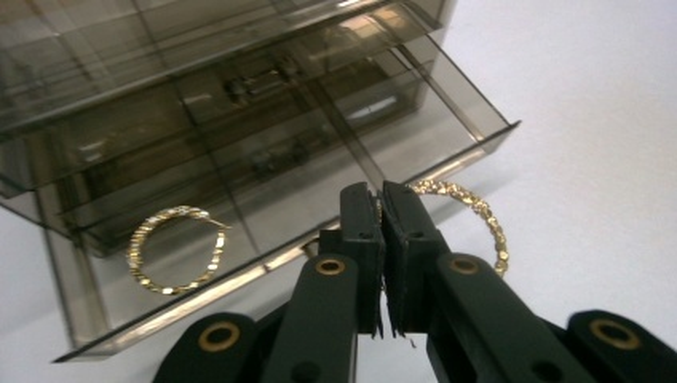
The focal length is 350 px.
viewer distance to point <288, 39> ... 150 mm
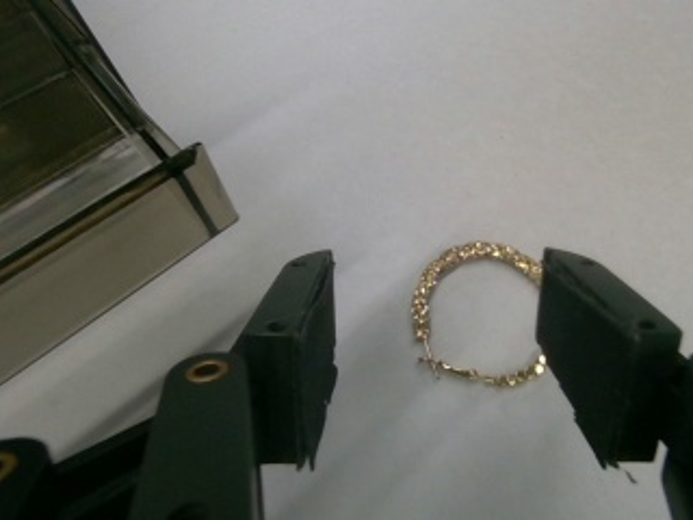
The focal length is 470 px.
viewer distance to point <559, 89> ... 168 mm
